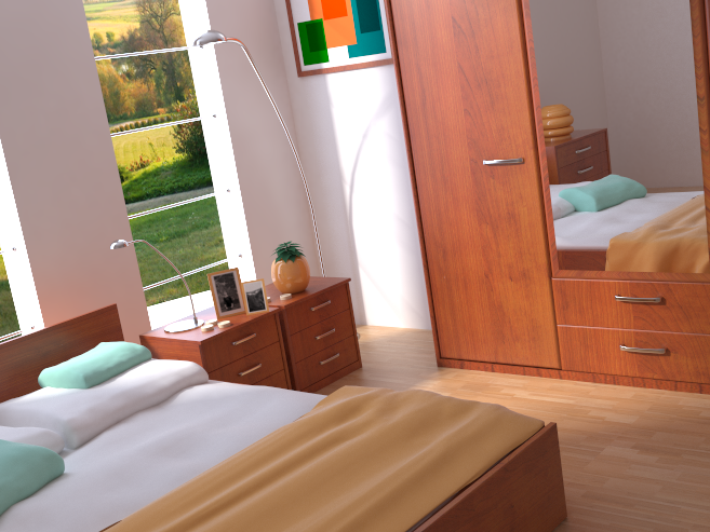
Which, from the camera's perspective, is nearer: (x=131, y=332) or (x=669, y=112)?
(x=669, y=112)

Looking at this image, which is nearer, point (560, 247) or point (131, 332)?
point (560, 247)

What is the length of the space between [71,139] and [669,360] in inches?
101

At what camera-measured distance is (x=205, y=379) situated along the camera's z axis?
11.6 ft

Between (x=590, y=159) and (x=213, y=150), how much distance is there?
2049mm

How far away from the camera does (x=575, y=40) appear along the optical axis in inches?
135

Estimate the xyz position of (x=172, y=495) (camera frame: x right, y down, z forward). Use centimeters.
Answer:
(-48, 60, 253)

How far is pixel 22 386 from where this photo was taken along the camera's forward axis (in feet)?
11.9

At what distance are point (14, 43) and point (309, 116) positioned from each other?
1.59m

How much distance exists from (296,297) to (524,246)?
1.00m

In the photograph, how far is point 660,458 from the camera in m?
3.04

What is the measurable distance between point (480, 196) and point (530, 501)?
62.3 inches

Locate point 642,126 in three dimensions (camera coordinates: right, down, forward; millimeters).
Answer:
(1018, -493, 3364)

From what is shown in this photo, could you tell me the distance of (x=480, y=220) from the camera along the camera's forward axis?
3.91 metres

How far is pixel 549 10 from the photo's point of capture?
347cm

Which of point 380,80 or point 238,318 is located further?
point 380,80

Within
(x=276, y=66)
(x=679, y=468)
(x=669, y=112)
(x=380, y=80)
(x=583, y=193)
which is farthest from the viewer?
(x=276, y=66)

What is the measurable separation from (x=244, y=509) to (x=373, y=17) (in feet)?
9.27

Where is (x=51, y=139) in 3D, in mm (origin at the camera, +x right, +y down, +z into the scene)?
(-1242, -518, 3969)

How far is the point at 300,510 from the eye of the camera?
2.36 metres

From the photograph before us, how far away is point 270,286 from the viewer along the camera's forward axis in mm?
4408

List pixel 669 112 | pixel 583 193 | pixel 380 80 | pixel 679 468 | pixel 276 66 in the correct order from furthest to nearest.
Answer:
pixel 276 66 → pixel 380 80 → pixel 583 193 → pixel 669 112 → pixel 679 468

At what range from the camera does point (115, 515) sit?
2556 millimetres
